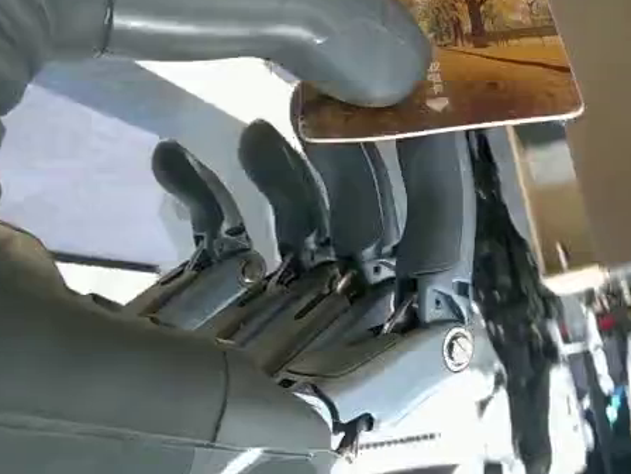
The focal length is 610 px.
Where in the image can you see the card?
(442, 19)

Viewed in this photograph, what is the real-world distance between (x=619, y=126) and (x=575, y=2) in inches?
3.43

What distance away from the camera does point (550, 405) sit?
6.106ft

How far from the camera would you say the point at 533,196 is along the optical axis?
2.62 meters

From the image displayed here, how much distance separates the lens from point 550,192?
2600 mm

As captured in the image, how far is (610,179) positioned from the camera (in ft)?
0.90

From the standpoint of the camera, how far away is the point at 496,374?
1.80m

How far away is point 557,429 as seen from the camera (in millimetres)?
1837

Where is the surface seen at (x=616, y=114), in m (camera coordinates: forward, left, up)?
(0.285, -0.151, 0.061)

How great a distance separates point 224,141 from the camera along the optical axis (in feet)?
5.04

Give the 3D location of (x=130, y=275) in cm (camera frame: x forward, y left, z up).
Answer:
(400.7, 111.8, -23.7)

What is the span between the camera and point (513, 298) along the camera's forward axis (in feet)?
6.43
